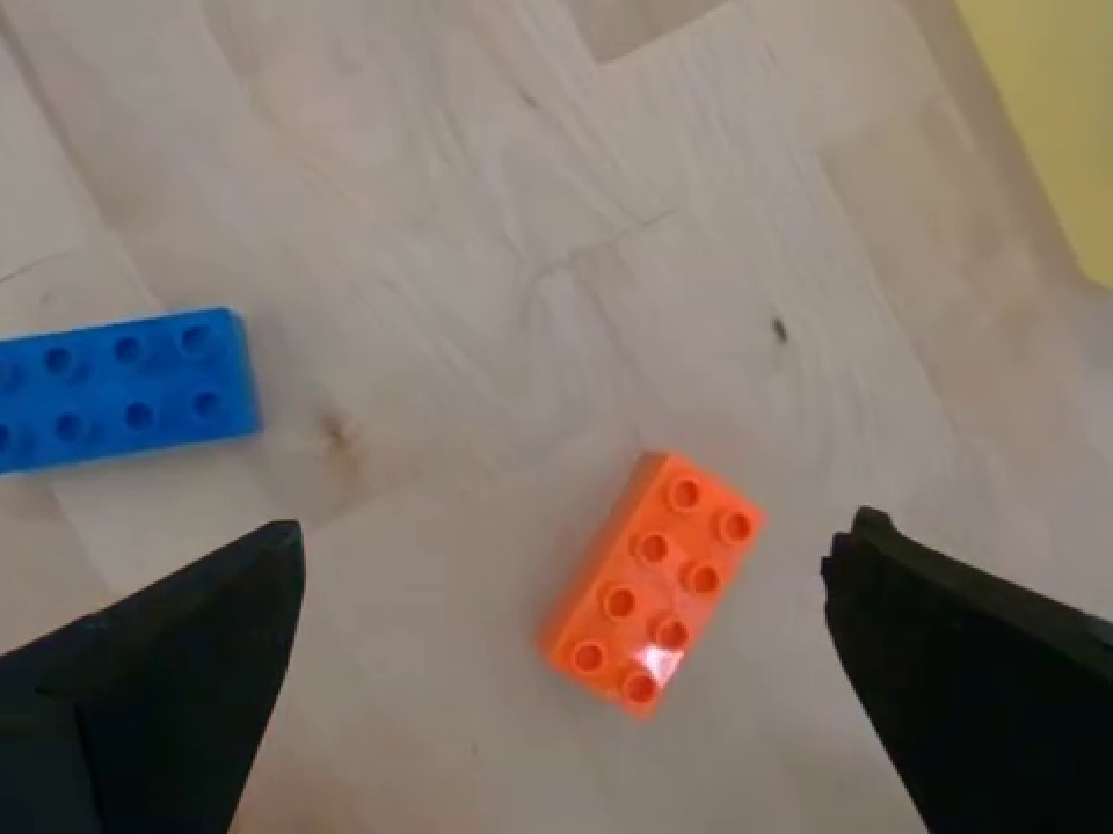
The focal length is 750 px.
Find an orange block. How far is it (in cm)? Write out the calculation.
Position in the image: (673, 543)
Endpoints: (590, 689), (711, 476)
Span in the image = sqrt((711 - 590)^2 + (689 - 476)^2) = 245 px
Actual span: about 6.2 cm
Depth = focal length * actual span / span in the image = 750 * 6.2 / 245 = 19.0 cm
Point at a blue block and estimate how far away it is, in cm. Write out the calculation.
Position in the image: (133, 385)
Endpoints: (101, 327), (121, 455)
Span in the image = sqrt((121 - 101)^2 + (455 - 327)^2) = 130 px
Actual span: about 3.0 cm
Depth = focal length * actual span / span in the image = 750 * 3.0 / 130 = 17.3 cm
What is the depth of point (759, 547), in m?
0.210
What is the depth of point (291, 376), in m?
0.198
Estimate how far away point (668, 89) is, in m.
0.209
